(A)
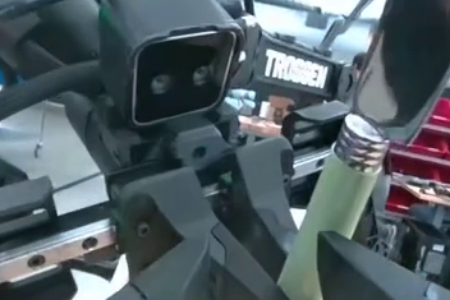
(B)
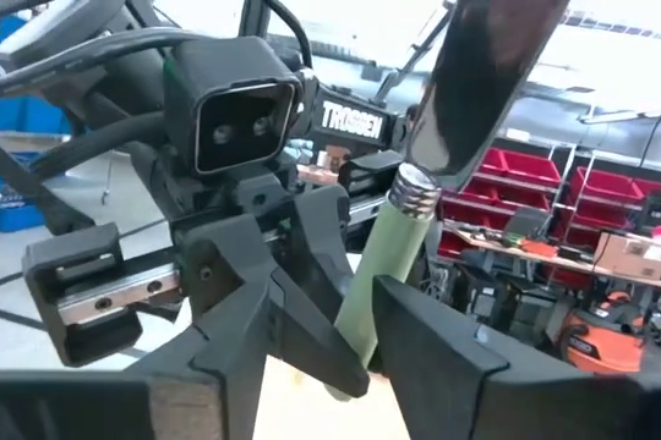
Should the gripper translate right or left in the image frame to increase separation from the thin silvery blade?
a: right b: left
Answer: b
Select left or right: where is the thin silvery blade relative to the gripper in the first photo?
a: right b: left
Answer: a
